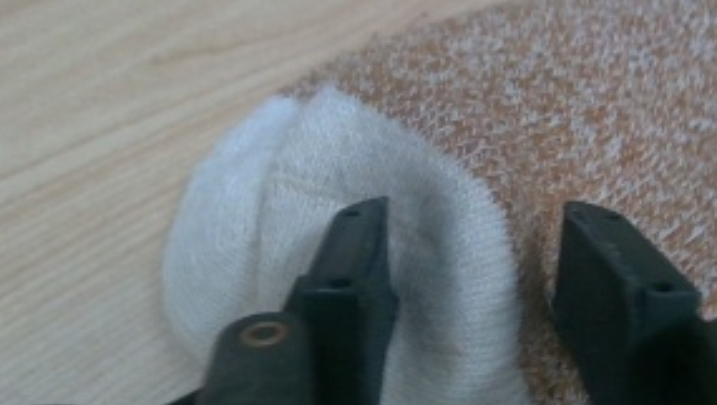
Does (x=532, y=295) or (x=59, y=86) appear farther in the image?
(x=59, y=86)

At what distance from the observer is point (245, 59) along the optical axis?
0.524ft

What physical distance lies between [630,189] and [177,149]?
4.37 inches

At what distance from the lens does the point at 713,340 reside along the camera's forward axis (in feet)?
0.199

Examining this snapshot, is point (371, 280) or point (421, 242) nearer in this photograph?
point (371, 280)

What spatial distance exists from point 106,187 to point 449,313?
0.091 metres

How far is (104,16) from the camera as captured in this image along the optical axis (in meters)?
0.167

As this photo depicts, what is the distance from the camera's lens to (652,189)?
4.67 inches

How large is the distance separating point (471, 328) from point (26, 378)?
0.305ft

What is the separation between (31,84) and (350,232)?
0.112 m

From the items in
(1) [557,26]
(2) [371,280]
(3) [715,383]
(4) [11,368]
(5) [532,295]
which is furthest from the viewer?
(1) [557,26]

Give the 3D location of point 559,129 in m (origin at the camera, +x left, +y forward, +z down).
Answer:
(-0.048, 0.126, -0.017)

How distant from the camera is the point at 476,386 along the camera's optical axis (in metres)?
0.094

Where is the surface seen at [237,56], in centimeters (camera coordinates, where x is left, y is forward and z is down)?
(3.3, 16.0, -4.1)

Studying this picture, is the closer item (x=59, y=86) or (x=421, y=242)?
(x=421, y=242)

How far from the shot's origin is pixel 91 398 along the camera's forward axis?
4.64 inches

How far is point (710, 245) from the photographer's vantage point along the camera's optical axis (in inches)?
4.42

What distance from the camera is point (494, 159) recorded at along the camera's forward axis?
0.116 m

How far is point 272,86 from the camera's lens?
155mm

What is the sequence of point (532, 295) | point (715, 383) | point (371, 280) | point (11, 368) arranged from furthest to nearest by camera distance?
point (11, 368) > point (532, 295) > point (371, 280) > point (715, 383)

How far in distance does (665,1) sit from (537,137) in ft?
0.254

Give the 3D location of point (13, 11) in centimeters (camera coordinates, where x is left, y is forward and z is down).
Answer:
(9.5, 16.7, -5.3)

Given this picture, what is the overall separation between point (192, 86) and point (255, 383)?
0.363 ft
